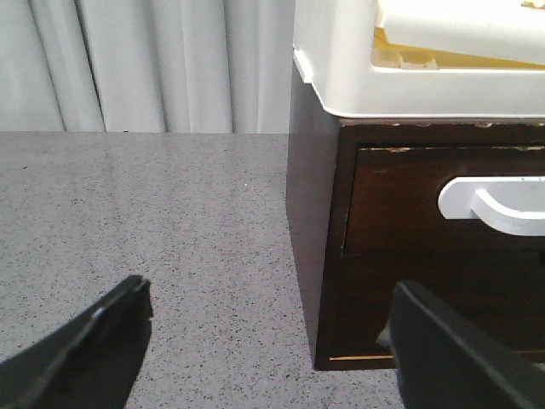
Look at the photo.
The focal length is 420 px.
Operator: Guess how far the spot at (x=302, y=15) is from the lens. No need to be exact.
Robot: 37 centimeters.
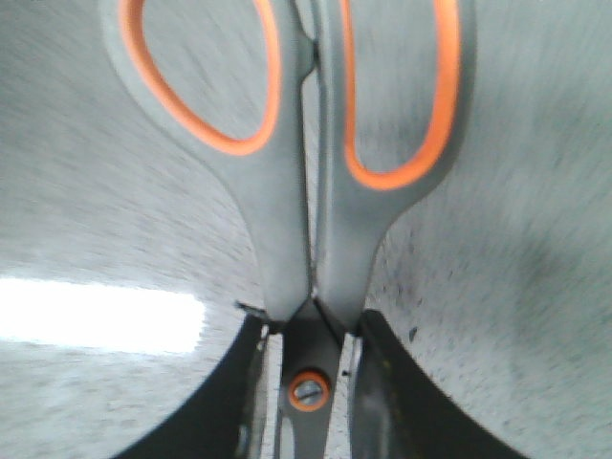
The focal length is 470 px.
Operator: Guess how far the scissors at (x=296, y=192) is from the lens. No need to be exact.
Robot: 9 centimeters.
